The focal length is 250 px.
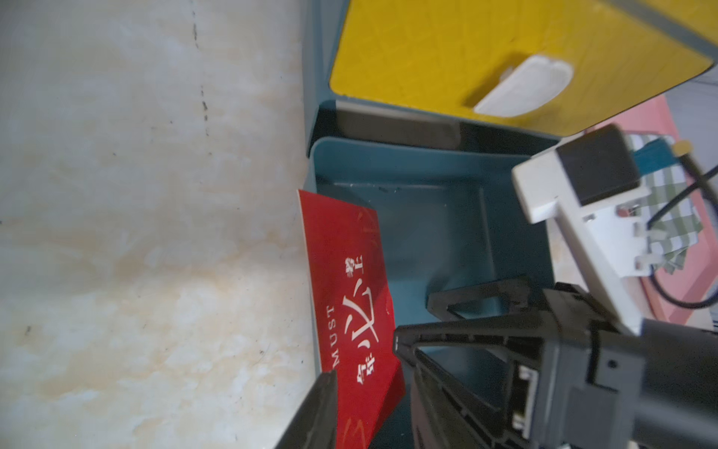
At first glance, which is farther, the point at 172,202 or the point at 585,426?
the point at 172,202

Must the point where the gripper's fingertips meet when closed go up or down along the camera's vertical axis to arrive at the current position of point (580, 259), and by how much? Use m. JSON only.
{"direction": "up", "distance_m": 0.041}

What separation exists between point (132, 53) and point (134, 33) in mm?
13

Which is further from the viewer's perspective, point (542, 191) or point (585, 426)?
point (542, 191)

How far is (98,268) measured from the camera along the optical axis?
142 millimetres

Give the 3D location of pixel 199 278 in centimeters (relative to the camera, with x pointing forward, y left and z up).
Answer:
(15.9, 10.6, -2.5)

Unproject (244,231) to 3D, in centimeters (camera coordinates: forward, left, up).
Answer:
(17.2, 8.4, 0.3)

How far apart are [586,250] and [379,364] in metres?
0.113

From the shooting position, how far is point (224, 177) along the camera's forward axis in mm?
171

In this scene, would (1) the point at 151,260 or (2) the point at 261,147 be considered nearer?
(1) the point at 151,260

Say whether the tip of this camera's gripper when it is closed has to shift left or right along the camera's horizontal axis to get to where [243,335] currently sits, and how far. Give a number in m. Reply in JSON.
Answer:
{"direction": "left", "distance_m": 0.081}

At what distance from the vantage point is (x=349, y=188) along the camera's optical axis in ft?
0.650

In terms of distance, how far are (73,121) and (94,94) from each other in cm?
1.9

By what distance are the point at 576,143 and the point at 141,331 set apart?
0.245 metres

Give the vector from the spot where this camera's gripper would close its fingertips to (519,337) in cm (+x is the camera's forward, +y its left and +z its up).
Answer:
(0.8, -6.3, 1.1)

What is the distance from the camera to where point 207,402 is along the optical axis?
15.3cm

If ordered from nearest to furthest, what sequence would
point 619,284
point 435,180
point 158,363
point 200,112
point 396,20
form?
1. point 396,20
2. point 619,284
3. point 158,363
4. point 200,112
5. point 435,180

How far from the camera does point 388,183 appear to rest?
0.208m

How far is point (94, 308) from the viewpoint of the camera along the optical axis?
0.139 metres

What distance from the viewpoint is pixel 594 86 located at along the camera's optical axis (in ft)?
0.418

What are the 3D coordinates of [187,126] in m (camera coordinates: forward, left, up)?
(0.167, 0.119, 0.068)

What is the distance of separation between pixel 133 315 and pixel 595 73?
27.2 cm

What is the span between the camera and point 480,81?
4.61 inches

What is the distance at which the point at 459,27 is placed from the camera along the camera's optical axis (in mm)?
91

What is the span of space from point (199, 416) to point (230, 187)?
135 mm

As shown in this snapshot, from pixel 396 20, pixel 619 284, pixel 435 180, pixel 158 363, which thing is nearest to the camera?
pixel 396 20

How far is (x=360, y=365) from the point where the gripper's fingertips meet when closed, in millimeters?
34
